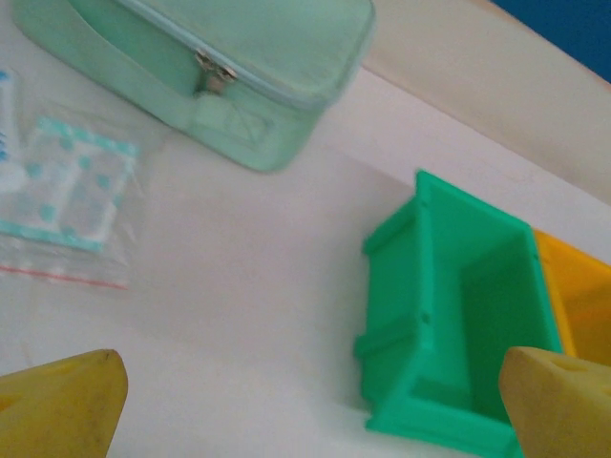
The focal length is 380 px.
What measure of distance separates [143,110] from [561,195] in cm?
57.4

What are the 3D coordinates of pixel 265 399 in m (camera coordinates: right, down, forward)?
(-0.025, 0.107, 0.234)

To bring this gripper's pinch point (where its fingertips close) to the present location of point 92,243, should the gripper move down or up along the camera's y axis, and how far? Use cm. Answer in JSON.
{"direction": "up", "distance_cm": 2.5}

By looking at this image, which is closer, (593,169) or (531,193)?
(531,193)

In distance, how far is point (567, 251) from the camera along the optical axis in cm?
32.6

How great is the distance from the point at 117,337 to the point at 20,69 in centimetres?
21.4

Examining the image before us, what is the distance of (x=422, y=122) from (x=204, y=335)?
385mm

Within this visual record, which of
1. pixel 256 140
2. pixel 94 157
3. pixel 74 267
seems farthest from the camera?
pixel 256 140

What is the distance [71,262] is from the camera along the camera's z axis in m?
0.222

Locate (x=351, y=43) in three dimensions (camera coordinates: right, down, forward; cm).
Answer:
(3.9, -15.9, 32.1)

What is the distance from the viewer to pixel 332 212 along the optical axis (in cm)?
33.8

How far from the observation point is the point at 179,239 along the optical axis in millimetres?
262

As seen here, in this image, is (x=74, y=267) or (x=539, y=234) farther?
(x=539, y=234)

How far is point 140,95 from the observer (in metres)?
0.280

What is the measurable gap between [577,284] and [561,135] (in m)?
0.289

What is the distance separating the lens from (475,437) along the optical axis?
9.43 inches

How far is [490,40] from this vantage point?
0.458 m

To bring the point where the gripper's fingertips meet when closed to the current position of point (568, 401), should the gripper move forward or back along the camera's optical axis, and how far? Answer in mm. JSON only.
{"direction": "back", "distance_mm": 24}

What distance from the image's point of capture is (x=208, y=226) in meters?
0.276

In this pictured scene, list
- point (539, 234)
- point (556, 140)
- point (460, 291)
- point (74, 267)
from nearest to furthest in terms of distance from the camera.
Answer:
point (74, 267) → point (539, 234) → point (460, 291) → point (556, 140)

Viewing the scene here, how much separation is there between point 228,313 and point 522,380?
0.196 meters

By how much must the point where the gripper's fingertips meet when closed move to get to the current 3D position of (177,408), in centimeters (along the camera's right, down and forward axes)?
(-7.4, 6.7, 11.7)

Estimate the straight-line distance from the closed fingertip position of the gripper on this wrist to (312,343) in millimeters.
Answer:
179

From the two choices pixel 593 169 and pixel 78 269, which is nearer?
pixel 78 269

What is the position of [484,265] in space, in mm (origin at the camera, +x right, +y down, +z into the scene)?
(161, 34, 337)

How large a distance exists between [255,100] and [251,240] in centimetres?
10.2

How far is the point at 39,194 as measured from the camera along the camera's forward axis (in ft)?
0.758
